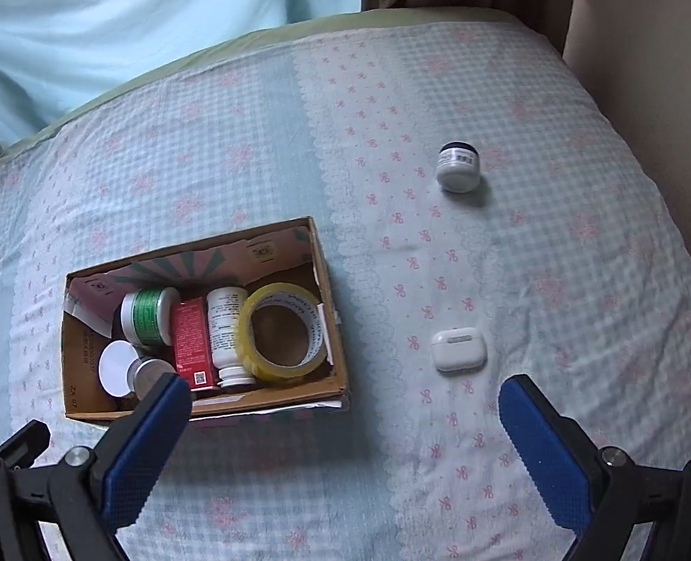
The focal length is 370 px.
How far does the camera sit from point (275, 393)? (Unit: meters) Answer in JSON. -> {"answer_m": 0.329}
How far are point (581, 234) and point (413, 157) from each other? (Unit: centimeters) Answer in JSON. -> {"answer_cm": 25.3}
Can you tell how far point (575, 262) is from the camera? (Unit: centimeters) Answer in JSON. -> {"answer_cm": 39.6}
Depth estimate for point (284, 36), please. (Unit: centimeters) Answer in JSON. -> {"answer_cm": 59.3}
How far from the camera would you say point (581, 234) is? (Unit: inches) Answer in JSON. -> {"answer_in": 16.0}
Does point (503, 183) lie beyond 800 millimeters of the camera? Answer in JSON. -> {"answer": false}
